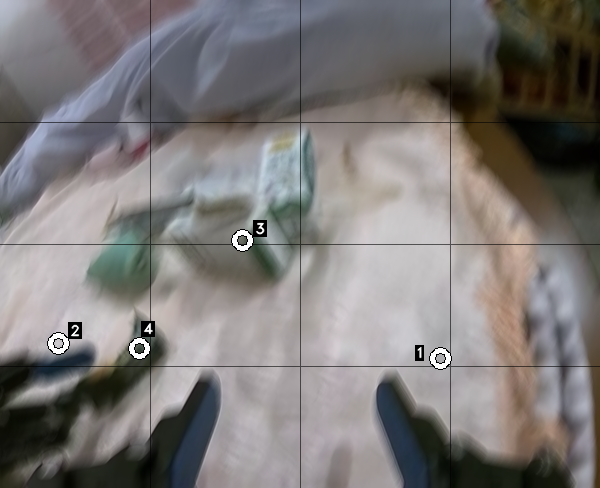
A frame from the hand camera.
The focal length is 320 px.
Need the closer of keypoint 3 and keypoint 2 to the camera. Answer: keypoint 3
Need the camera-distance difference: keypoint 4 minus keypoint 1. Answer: about 6.0 cm
